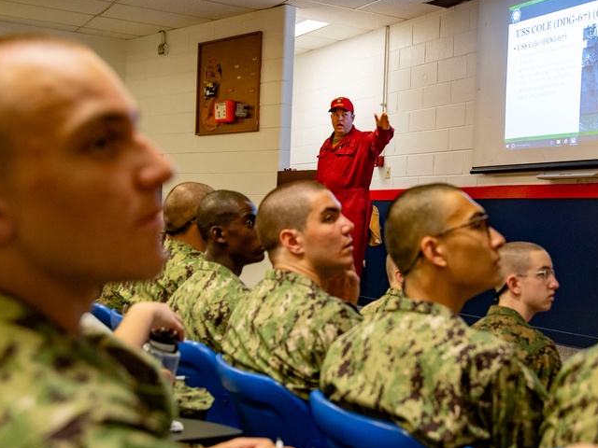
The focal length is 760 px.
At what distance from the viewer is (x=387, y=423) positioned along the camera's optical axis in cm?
147

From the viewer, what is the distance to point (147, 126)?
8037mm

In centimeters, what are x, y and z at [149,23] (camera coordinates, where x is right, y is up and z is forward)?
(-145, 195, 754)

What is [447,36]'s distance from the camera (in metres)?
6.35

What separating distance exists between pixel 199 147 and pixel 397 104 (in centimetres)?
199

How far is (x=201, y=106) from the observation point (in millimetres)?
7461

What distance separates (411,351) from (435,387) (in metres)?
0.11

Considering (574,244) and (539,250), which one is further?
(574,244)

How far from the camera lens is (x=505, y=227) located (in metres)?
5.78

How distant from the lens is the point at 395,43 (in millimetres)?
6914

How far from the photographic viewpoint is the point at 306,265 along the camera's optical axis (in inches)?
103

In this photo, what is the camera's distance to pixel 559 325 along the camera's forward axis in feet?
17.4

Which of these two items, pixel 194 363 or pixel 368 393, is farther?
pixel 194 363

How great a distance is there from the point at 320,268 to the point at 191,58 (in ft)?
17.6

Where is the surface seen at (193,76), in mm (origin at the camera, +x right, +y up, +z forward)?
(-1017, 1440, 7510)

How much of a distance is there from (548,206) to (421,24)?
2.14 metres

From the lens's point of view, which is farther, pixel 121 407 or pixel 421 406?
pixel 421 406

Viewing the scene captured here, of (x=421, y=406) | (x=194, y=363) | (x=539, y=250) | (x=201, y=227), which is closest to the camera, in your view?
(x=421, y=406)

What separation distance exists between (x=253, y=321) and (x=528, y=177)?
12.4 ft

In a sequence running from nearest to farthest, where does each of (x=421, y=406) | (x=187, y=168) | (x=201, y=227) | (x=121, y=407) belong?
(x=121, y=407) → (x=421, y=406) → (x=201, y=227) → (x=187, y=168)

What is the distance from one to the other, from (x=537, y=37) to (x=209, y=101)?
3200mm

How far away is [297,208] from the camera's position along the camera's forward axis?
265cm

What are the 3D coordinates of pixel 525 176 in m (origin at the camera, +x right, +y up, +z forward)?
(1.70, 0.35, 5.60)
